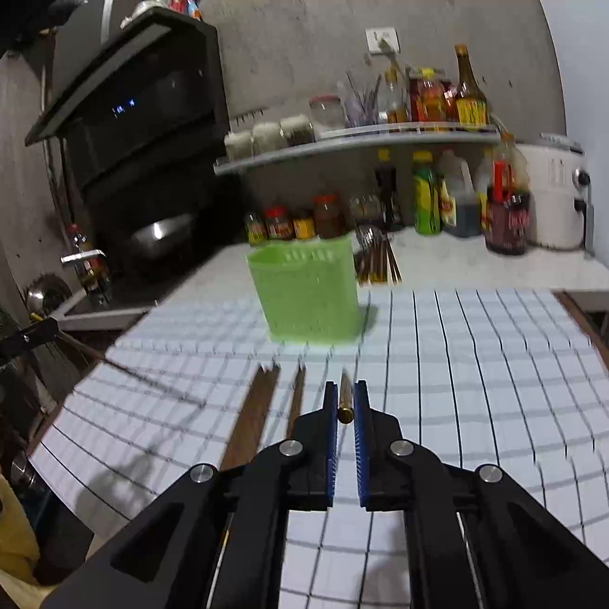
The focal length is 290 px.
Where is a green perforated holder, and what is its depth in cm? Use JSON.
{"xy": [310, 294], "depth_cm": 38.1}
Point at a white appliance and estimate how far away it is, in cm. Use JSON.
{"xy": [553, 197], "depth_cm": 52.7}
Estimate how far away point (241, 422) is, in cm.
31.1
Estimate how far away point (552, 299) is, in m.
0.434
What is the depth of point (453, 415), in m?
0.282
